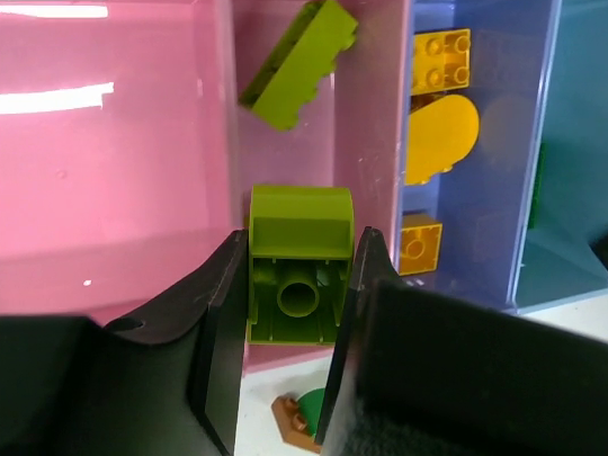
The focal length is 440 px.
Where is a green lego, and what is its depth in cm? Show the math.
Pixel: (320, 32)
Edges: (262, 118), (340, 6)
Size in pixels = √((340 − 262)² + (118 − 6)²) = 136 px
Actual size ≈ 6.1 cm
Depth = focal length × actual size ÷ size in pixels = 440 × 6.1 ÷ 136 = 19.7 cm
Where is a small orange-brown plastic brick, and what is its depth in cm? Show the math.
Pixel: (285, 409)
Edges: (281, 434), (305, 421)
Size in pixels = √((305 − 281)² + (434 − 421)²) = 27 px
Actual size ≈ 1.8 cm
Depth = focal length × actual size ÷ size in pixels = 440 × 1.8 ÷ 27 = 29.3 cm
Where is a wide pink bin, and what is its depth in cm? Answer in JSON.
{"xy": [98, 159], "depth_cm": 22.1}
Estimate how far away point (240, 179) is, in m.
0.241
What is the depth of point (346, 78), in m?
0.228
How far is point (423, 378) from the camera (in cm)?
3.8
